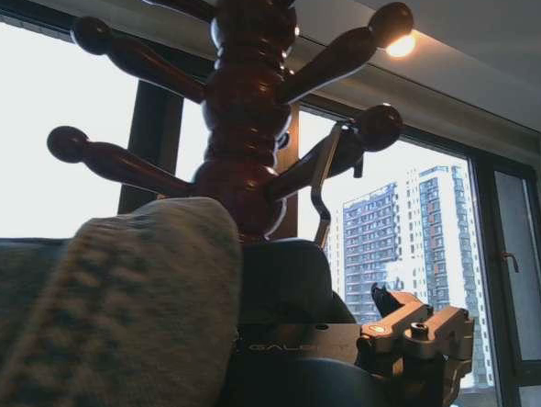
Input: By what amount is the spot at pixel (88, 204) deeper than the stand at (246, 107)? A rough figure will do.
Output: Approximately 1.0 meters.
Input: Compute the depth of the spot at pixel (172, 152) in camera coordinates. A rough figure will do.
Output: Approximately 1.4 meters.
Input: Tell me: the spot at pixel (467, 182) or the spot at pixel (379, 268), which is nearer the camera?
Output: The spot at pixel (379, 268).
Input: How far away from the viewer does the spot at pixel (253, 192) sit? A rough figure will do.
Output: Approximately 0.3 meters.
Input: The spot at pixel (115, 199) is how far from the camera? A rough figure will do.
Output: Approximately 1.3 meters.
